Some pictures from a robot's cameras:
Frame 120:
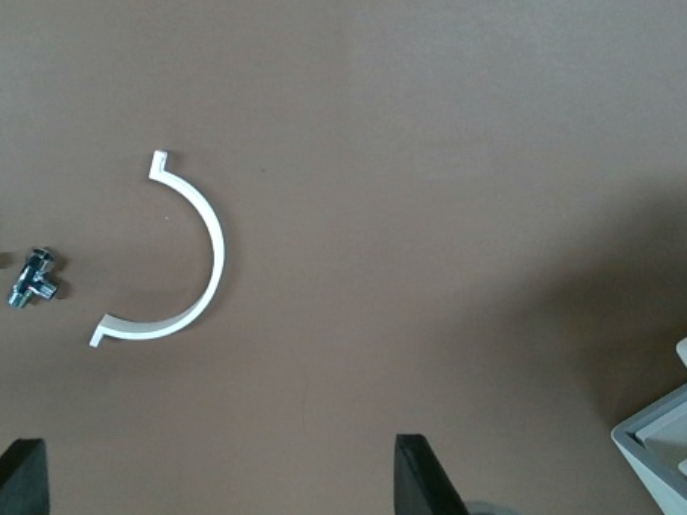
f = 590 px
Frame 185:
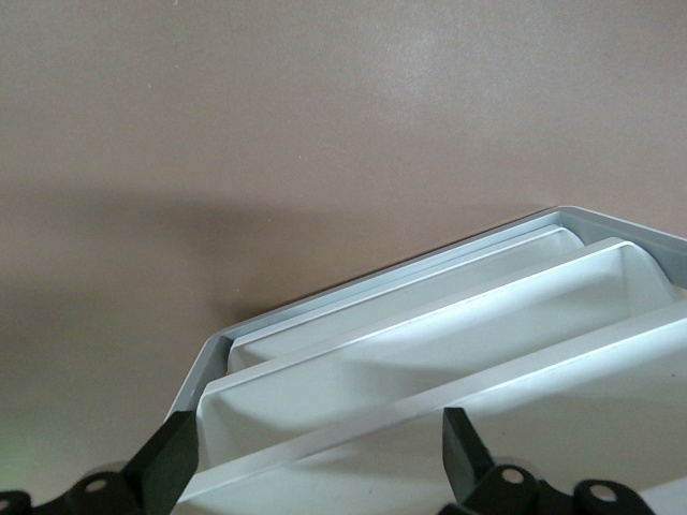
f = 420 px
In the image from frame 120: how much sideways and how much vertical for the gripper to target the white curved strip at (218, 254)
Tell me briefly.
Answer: It needs 3.0 cm to the left and 0.4 cm up.
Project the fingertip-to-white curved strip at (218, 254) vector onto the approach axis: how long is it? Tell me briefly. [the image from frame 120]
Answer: 37.7 cm or so.
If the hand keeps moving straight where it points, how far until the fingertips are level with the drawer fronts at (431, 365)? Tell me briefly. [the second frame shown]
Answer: Around 7.6 cm forward.
